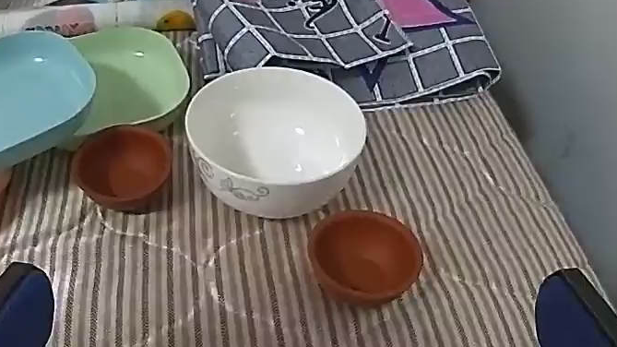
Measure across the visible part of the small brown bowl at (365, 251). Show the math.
Actual size ≈ 7.2 cm
Edge pixels: (309, 258), (424, 258)
Size in the image = 424 - 309 = 115 px
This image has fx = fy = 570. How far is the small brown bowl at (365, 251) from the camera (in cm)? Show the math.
Depth = focal length · actual size / size in the image = 570 · 7.2 / 115 = 35.7 cm
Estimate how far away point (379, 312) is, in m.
0.337
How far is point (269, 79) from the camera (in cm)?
43.0
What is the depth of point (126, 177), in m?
0.400
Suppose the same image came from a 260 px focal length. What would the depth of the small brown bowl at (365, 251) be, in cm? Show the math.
Depth = focal length · actual size / size in the image = 260 · 7.2 / 115 = 16.3 cm
